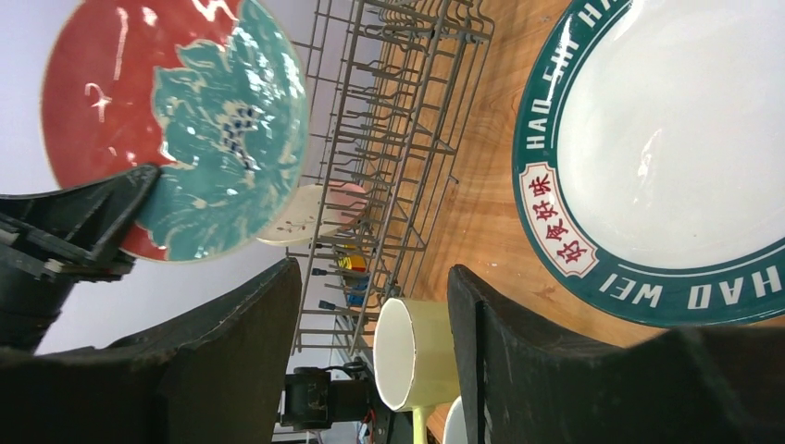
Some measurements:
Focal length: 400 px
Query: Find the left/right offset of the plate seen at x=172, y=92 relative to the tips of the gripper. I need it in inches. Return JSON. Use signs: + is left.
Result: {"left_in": 6.3}
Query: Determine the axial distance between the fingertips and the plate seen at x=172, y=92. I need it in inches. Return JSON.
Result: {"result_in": 7.3}
